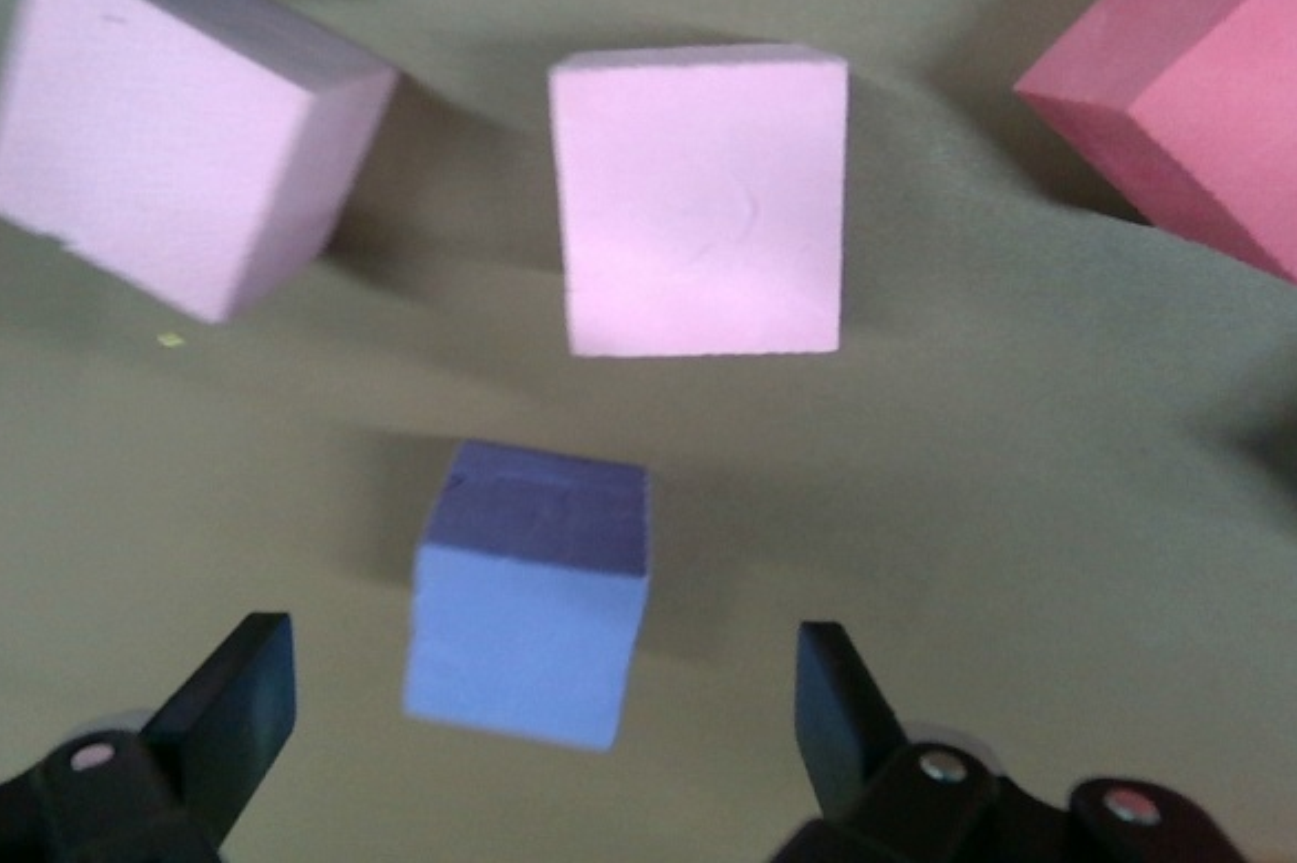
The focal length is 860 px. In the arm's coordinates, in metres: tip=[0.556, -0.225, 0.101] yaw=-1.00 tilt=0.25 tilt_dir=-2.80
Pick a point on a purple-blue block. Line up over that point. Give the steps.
Purple-blue block: at (532, 558)
Where the gripper would land: (587, 425)
Offset right in the picture ≈ -0.010 m
Offset up in the picture ≈ -0.012 m
Picture right, in the arm's axes = (cos(yaw), sin(yaw)) = (cos(-1.00), sin(-1.00)) = (0.540, -0.841)
Picture up, in the arm's axes = (-sin(yaw), cos(yaw)) = (0.841, 0.540)
Move = offset right · picture right + offset up · picture up = -0.010 · (0.540, -0.841) + (-0.012) · (0.841, 0.540) = (-0.015, 0.002) m
Goal = tip + move = (0.556, -0.225) + (-0.015, 0.002) = (0.541, -0.223) m
Length of the move = √((-0.015)² + 0.002²) = 0.015 m
Already lined up (within 0.02 m)? 0.015 < 0.02, so yes
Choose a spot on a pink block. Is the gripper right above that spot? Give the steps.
Pink block: at (182, 127)
Where the gripper would land: (587, 425)
Offset right in the picture ≈ -0.078 m
Offset up in the picture ≈ 0.097 m
Picture right, in the arm's axes = (cos(yaw), sin(yaw)) = (cos(-1.00), sin(-1.00)) = (0.540, -0.841)
Picture up, in the arm's axes = (-sin(yaw), cos(yaw)) = (0.841, 0.540)
Move = offset right · picture right + offset up · picture up = -0.078 · (0.540, -0.841) + 0.097 · (0.841, 0.540) = (0.039, 0.118) m
Goal = tip + move = (0.556, -0.225) + (0.039, 0.118) = (0.595, -0.107) m
Length of the move = √(0.039² + 0.118²) = 0.124 m
Lined up (within 0.02 m)? 0.124 ≥ 0.02, so no
